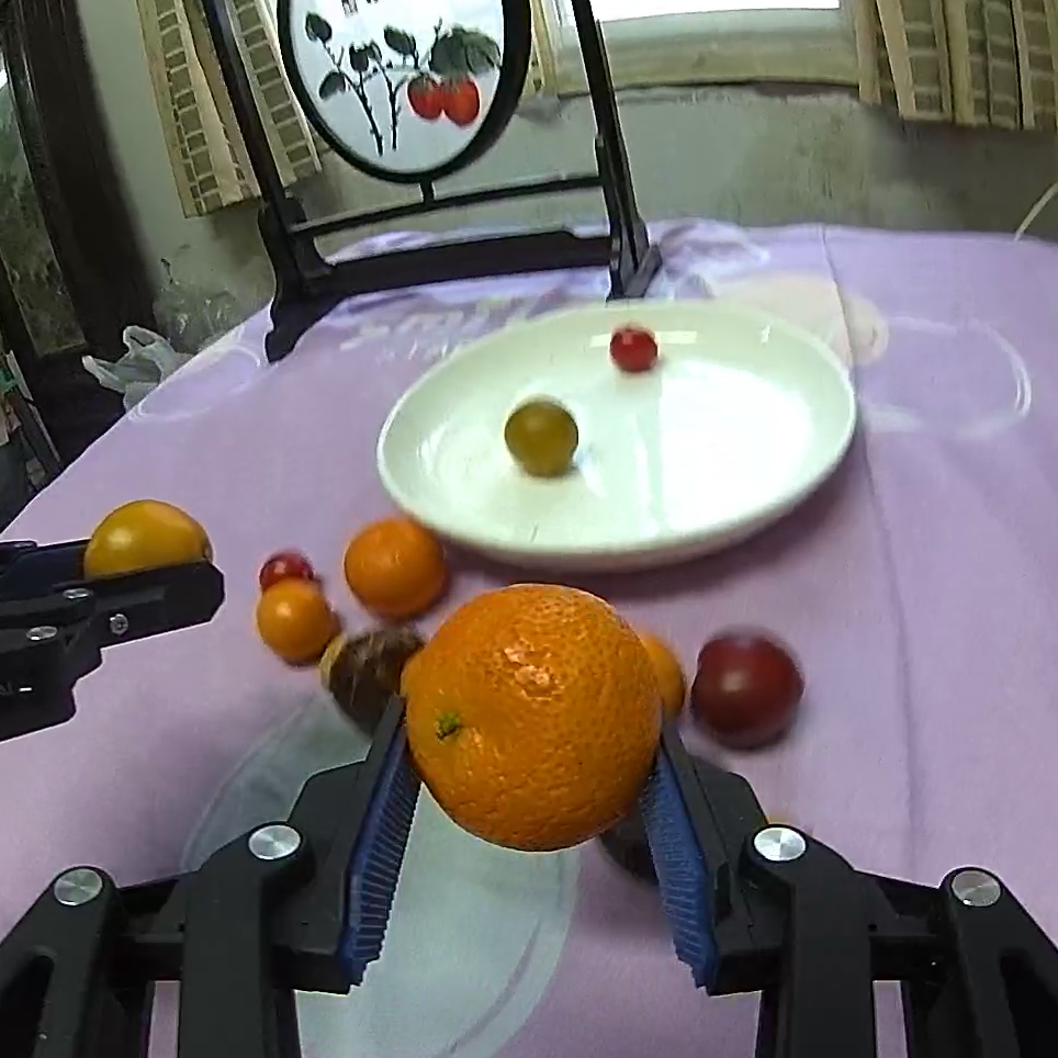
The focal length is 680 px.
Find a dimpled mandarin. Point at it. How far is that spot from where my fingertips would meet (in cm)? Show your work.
Where the fingertips would meet: at (534, 731), depth: about 12.9 cm
Dimpled mandarin: at (532, 715), depth: about 9.5 cm
Forward = object depth - fingertip depth = 9.5 - 12.9 = -3.4 cm
Right of the fingertips: about -0.1 cm
Down from the fingertips: about -1.2 cm
Total distance = sqrt(forward^2 + right^2 + down^2) = sqrt((-3.4)^2 + (-0.1)^2 + (-1.2)^2) = 3.6 cm
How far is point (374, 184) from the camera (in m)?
1.180
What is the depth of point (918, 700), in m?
0.213
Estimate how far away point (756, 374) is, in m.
0.382
